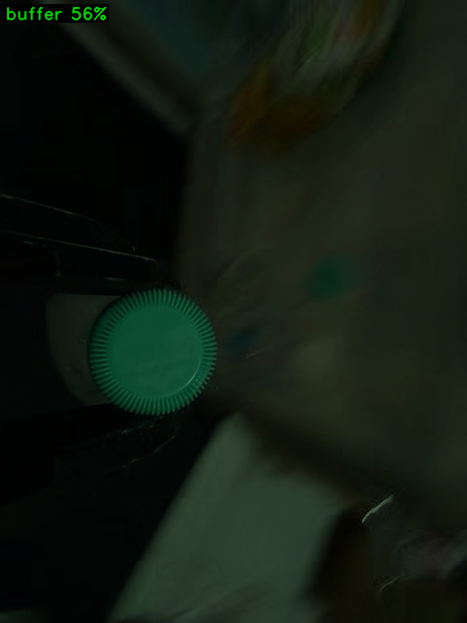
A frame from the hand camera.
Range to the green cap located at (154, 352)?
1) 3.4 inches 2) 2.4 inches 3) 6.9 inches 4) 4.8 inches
1
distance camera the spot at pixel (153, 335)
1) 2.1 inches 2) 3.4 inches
2
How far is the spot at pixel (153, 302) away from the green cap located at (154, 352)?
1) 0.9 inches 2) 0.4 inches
2
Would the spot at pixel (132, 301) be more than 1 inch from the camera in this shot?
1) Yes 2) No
1
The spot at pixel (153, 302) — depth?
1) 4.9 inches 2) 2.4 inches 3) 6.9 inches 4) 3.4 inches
4
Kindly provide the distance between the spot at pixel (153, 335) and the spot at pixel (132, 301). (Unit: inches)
0.3 inches
